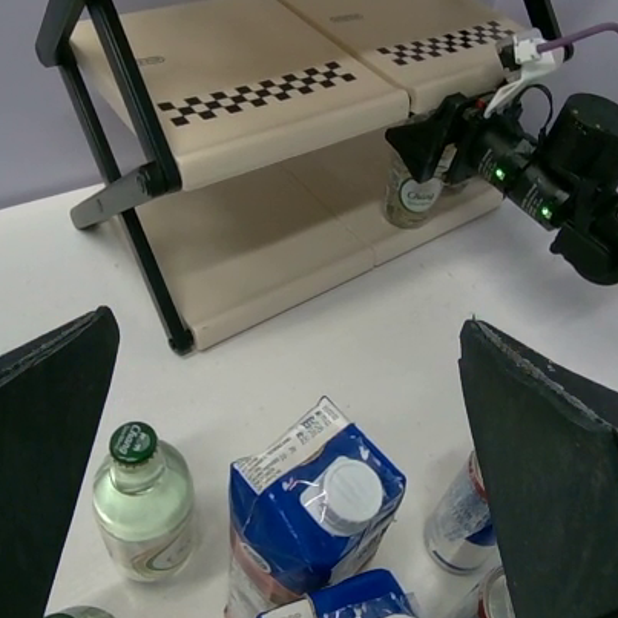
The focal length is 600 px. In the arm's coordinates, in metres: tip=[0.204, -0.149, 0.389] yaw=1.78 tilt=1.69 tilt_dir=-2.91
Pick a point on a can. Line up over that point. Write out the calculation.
Can: pixel (460, 539)
Going straight down, the gripper lands: below the picture
Gap right in the picture ~ 0.155 m
Gap up in the picture ~ 0.084 m
Picture right, in the arm's axes = (cos(yaw), sin(yaw)) = (cos(1.78), sin(1.78)) = (-0.208, 0.978)
Picture up, in the arm's axes = (-sin(yaw), cos(yaw)) = (-0.978, -0.208)
Move = gap right * picture right + gap up * picture up = 0.155 * (-0.208, 0.978) + 0.084 * (-0.978, -0.208) = (-0.114, 0.134) m
New position = tip + move = (0.204, -0.149) + (-0.114, 0.134) = (0.090, -0.015) m
Length of the move = sqrt((-0.114)**2 + 0.134**2) = 0.176 m
Already lined up (within 0.02 m)? 0.176 >= 0.02, so no
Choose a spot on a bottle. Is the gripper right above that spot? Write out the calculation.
Bottle: pixel (144, 485)
Going straight down, the gripper lands: below the picture
Gap right in the picture ~ -0.066 m
Gap up in the picture ~ 0.069 m
Picture right, in the arm's axes = (cos(yaw), sin(yaw)) = (cos(1.78), sin(1.78)) = (-0.208, 0.978)
Picture up, in the arm's axes = (-sin(yaw), cos(yaw)) = (-0.978, -0.208)
Move = gap right * picture right + gap up * picture up = -0.066 * (-0.208, 0.978) + 0.069 * (-0.978, -0.208) = (-0.054, -0.079) m
New position = tip + move = (0.204, -0.149) + (-0.054, -0.079) = (0.150, -0.228) m
Length of the move = sqrt((-0.054)**2 + (-0.079)**2) = 0.096 m
Lined up (within 0.02 m)? 0.096 >= 0.02, so no
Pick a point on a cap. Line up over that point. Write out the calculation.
Cap: pixel (134, 439)
Going straight down, the gripper lands: below the picture
Gap right in the picture ~ -0.074 m
Gap up in the picture ~ 0.082 m
Picture right, in the arm's axes = (cos(yaw), sin(yaw)) = (cos(1.78), sin(1.78)) = (-0.208, 0.978)
Picture up, in the arm's axes = (-sin(yaw), cos(yaw)) = (-0.978, -0.208)
Move = gap right * picture right + gap up * picture up = -0.074 * (-0.208, 0.978) + 0.082 * (-0.978, -0.208) = (-0.065, -0.089) m
New position = tip + move = (0.204, -0.149) + (-0.065, -0.089) = (0.139, -0.238) m
Length of the move = sqrt((-0.065)**2 + (-0.089)**2) = 0.110 m
Already lined up (within 0.02 m)? 0.110 >= 0.02, so no
